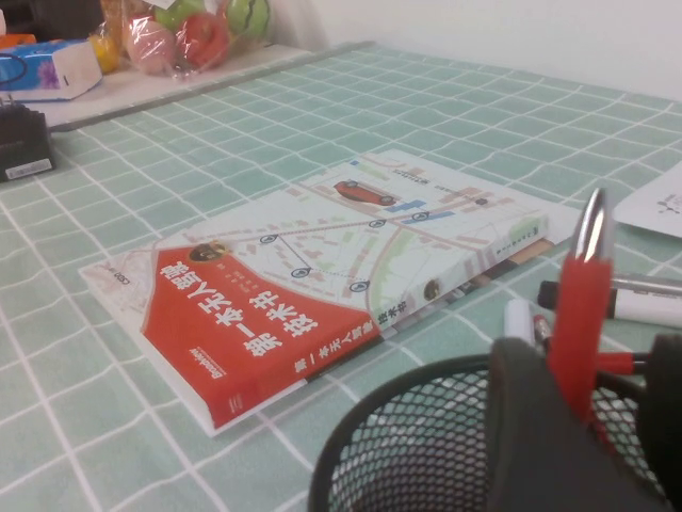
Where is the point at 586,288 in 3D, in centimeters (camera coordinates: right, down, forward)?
(5.7, 0.6, 14.4)

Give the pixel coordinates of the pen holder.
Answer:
[425,448]

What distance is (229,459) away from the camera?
0.295 meters

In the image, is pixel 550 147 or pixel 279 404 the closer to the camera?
pixel 279 404

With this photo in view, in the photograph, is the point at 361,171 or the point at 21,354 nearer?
the point at 21,354

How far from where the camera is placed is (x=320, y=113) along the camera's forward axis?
0.679 meters

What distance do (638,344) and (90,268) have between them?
1.083ft

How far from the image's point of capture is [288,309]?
1.131 feet

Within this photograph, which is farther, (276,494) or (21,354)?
(21,354)

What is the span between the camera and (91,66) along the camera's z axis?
89.0cm

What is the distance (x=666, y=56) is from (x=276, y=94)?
0.406m

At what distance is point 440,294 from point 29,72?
71.6cm

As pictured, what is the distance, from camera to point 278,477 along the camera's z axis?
28.4 cm

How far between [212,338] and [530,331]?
6.39 inches

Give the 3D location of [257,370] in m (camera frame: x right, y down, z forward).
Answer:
(-0.036, 0.051, 0.305)

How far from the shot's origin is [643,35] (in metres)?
0.601

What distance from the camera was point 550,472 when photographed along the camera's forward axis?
2.85 inches

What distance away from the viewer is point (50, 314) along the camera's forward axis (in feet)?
1.311
